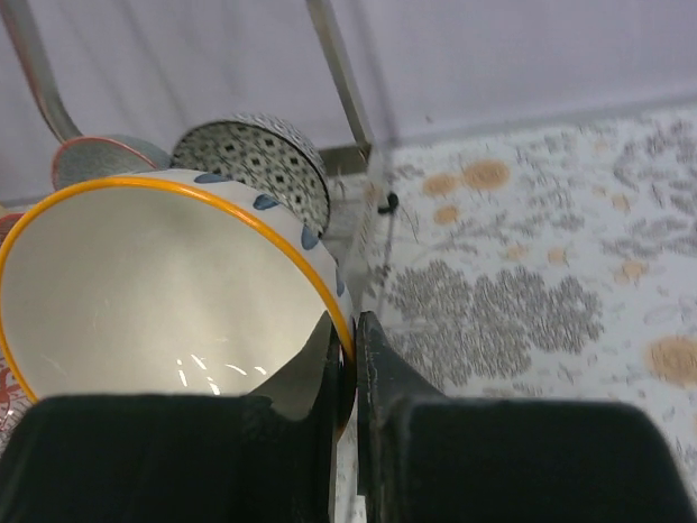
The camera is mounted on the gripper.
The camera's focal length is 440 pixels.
<question>Report the depth value at point column 409, row 223.
A) 37.5 cm B) 80.2 cm</question>
<answer>A</answer>
<question>Who is nearer to the camera, point column 567, row 137 or point column 147, row 92?
A) point column 567, row 137 B) point column 147, row 92</question>
<answer>A</answer>
<question>Point column 102, row 489 and point column 158, row 219: which of them is farther from the lens?
A) point column 102, row 489 B) point column 158, row 219</question>
<answer>B</answer>
<question>What's the camera depth reading for point column 372, row 83?
A) 70.4 cm B) 42.5 cm C) 25.7 cm D) 116.5 cm</question>
<answer>B</answer>
<question>What's the range from the camera to point column 67, row 90?
A) 27.3 cm B) 46.6 cm</question>
<answer>B</answer>
